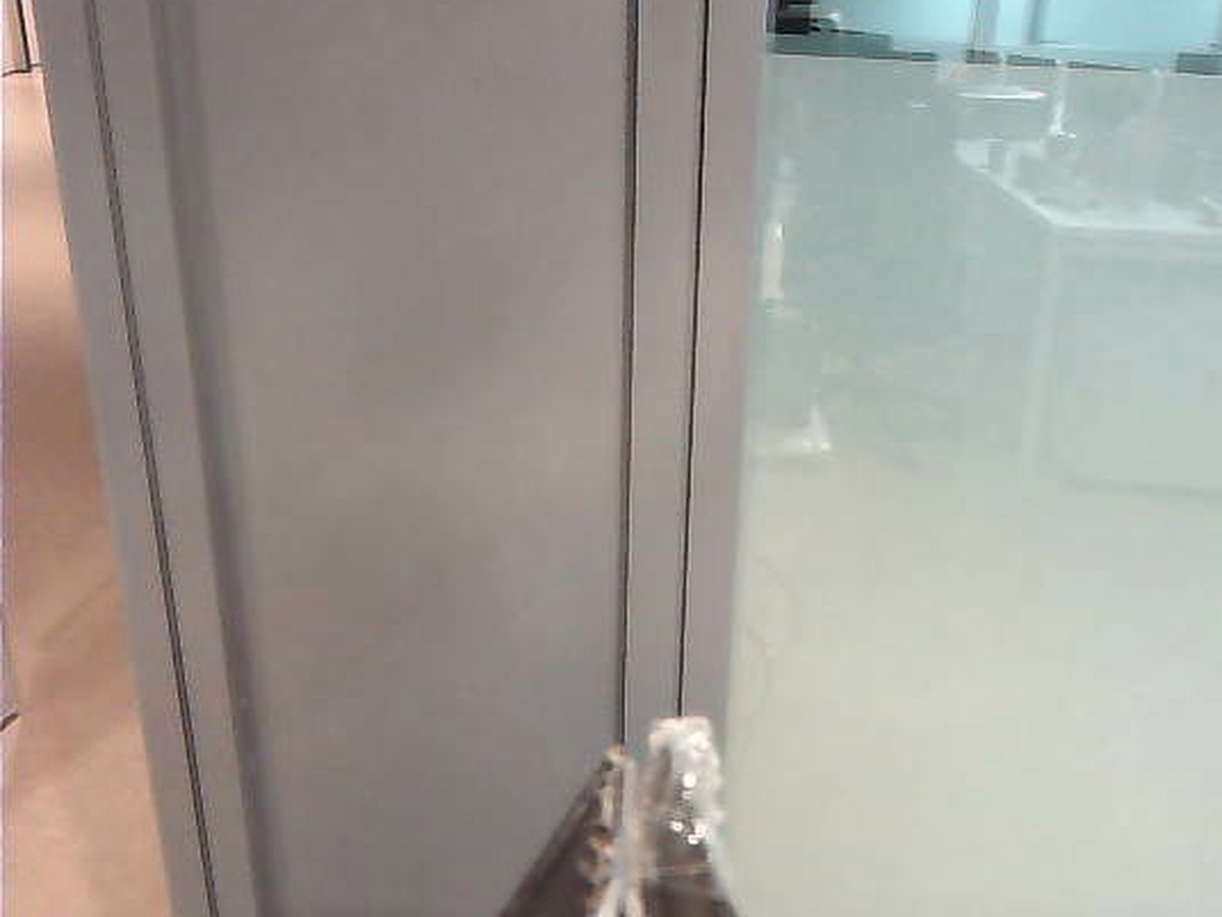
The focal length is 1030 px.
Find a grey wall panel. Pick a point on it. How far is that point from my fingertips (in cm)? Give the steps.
Where the fingertips would meet: pixel (645, 770), depth ≈ 9.6 cm
Grey wall panel: pixel (386, 345), depth ≈ 47.9 cm
Ahead = object depth - fingertip depth = 47.9 - 9.6 = 38.3 cm
Right of the fingertips ≈ -15.6 cm
Down from the fingertips ≈ -4.7 cm
Straight-line distance = √(ahead² + right² + down²) = √(38.3² + (-15.6)² + (-4.7)²) = 41.6 cm
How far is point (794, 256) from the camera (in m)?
0.48
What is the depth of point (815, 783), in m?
0.55
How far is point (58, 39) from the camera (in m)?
0.43
